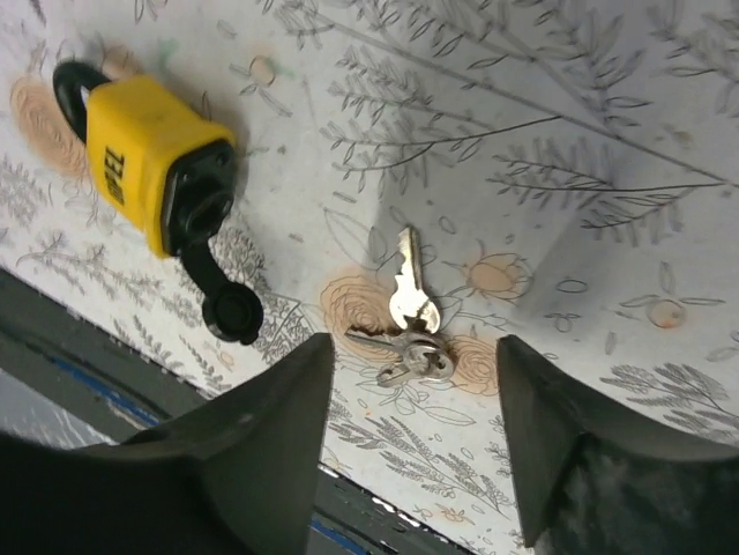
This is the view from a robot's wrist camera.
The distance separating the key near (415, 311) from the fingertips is 2.1 cm.
